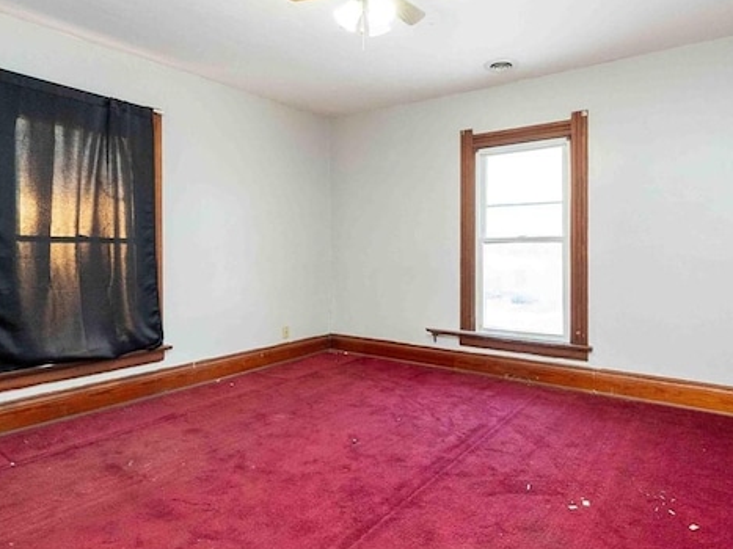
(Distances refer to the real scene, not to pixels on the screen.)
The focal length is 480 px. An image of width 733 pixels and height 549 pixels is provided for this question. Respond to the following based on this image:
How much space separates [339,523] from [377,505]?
0.68 ft

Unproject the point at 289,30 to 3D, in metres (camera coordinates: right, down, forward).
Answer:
(-0.50, -1.64, 3.27)

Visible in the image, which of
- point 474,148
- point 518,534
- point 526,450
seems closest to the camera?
point 518,534

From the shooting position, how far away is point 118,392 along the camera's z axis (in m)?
3.76

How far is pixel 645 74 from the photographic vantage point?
3.45m

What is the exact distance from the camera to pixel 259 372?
184 inches

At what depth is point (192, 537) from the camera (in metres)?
2.01

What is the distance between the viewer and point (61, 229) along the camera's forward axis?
3441 millimetres

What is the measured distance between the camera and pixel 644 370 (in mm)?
3501

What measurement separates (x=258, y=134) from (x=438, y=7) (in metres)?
2.44

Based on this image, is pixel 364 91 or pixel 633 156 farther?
pixel 364 91

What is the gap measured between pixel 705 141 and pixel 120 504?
4146 millimetres

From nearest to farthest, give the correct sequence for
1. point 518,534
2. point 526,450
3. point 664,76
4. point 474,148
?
point 518,534 < point 526,450 < point 664,76 < point 474,148

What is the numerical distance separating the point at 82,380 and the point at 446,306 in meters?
3.01

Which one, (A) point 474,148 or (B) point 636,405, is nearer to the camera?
(B) point 636,405

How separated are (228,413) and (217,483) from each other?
3.58 feet

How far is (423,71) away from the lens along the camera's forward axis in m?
3.94

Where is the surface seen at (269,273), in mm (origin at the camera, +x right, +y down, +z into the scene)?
(-957, -10, 4944)

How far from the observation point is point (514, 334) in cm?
422

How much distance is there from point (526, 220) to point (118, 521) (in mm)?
3549

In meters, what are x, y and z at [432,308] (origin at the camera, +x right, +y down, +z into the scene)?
(0.67, 0.34, 4.76)

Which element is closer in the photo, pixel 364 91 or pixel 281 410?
pixel 281 410

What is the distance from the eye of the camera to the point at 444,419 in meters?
3.25
